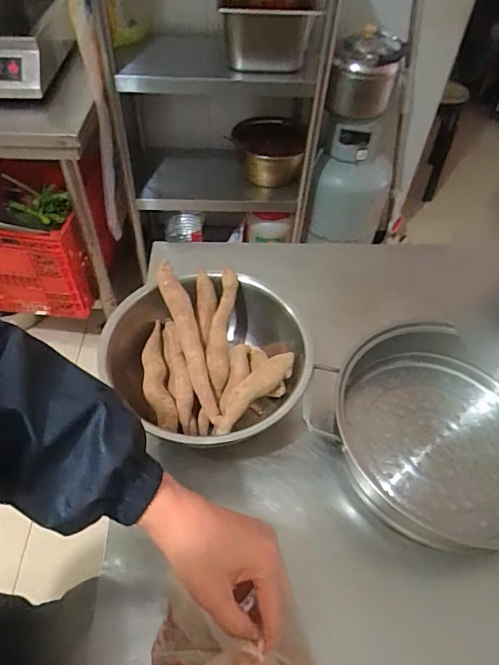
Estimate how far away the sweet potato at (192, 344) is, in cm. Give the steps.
Edges: (164, 263), (217, 422)
True span ≈ 20.6 cm
Span in the image = √((217 − 164)² + (422 − 263)²) = 168 px
Focal length ≈ 450 px
Depth = focal length × true span / span in the image = 450 × 20.6 / 168 = 55.2 cm
